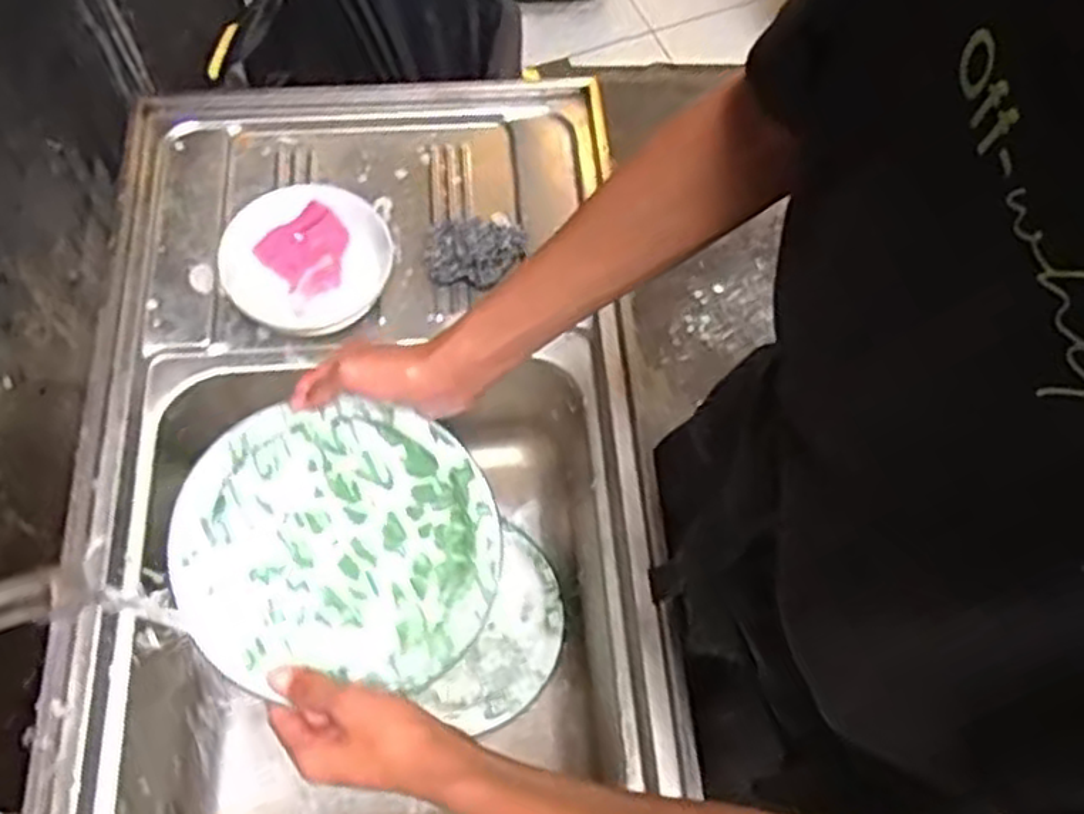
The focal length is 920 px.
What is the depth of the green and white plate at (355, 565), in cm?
60.4
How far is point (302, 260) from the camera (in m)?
0.800
